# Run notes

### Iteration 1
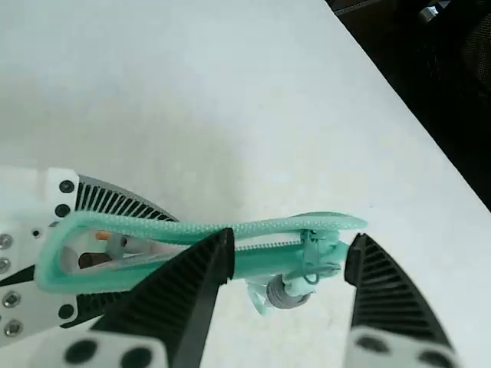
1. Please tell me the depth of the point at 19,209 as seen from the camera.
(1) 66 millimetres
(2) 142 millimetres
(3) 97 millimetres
2
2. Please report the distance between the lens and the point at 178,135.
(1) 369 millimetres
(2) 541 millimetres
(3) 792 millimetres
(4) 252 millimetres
1
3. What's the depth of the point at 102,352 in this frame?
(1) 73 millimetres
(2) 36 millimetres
1
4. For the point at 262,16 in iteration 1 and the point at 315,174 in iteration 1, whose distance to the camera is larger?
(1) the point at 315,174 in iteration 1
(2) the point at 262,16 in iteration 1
2

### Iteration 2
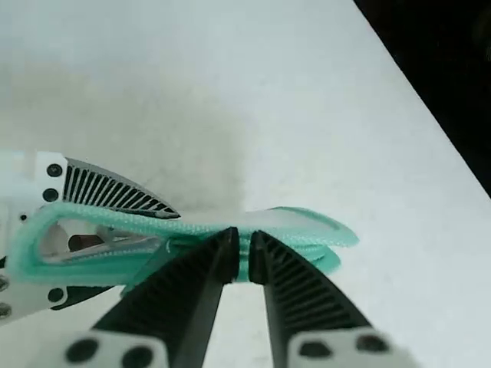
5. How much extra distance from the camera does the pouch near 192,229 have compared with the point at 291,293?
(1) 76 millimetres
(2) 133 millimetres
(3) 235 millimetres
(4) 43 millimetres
4
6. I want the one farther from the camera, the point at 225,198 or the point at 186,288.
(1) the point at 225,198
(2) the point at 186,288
1
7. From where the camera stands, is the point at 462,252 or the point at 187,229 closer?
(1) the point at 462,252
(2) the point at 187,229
2
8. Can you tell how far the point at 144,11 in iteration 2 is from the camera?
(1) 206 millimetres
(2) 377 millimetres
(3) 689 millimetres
2

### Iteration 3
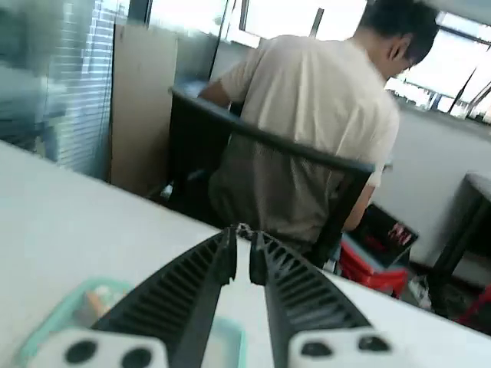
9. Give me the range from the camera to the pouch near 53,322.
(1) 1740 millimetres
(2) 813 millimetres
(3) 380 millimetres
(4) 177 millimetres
3
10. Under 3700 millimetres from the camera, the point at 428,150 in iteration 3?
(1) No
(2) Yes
2
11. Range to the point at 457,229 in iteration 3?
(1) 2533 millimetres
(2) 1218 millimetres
1
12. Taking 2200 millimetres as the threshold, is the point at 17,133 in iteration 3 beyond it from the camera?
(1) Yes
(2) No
2
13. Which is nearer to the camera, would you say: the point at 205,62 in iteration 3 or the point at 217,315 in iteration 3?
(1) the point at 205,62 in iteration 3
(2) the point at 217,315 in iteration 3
2
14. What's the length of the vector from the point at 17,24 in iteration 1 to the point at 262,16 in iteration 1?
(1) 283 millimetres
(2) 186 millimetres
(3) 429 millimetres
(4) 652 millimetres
1
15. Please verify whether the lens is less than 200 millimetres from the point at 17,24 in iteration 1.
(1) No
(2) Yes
1
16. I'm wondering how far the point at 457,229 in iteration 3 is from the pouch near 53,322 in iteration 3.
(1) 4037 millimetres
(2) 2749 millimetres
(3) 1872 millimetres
2
